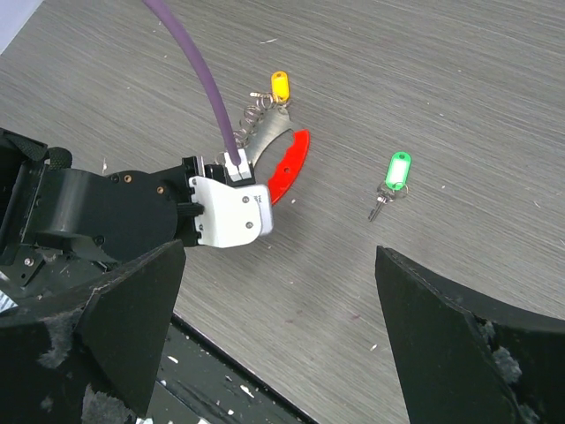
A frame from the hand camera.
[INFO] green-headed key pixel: (397,172)
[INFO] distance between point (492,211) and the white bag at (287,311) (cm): No white bag visible
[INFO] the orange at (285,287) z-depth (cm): Not visible
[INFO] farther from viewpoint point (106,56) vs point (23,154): point (106,56)
